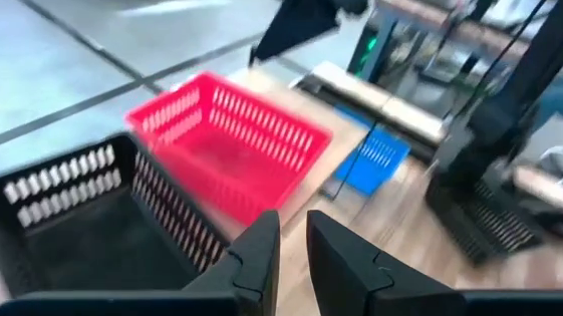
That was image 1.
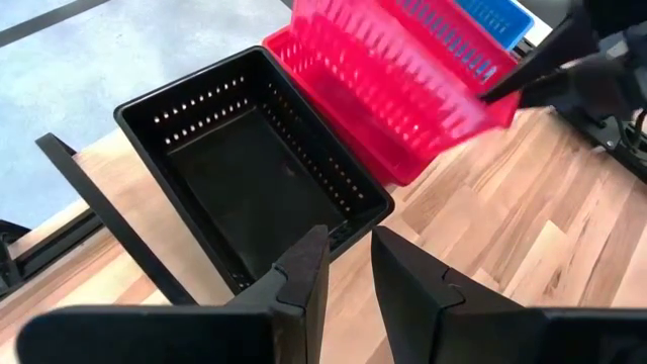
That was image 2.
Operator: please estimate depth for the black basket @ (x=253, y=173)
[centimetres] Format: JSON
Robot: {"estimate_cm": 26.1}
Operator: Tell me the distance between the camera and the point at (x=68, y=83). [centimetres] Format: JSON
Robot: {"estimate_cm": 133.7}
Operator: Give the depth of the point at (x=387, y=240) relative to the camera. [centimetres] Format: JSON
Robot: {"estimate_cm": 9.1}
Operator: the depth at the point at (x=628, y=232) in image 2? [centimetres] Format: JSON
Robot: {"estimate_cm": 52.2}
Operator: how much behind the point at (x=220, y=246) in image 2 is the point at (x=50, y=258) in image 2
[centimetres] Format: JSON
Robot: {"estimate_cm": 12.7}
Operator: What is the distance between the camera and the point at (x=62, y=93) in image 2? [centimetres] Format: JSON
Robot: {"estimate_cm": 131.4}
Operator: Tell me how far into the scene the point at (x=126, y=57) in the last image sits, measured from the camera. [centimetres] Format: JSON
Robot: {"estimate_cm": 143.3}
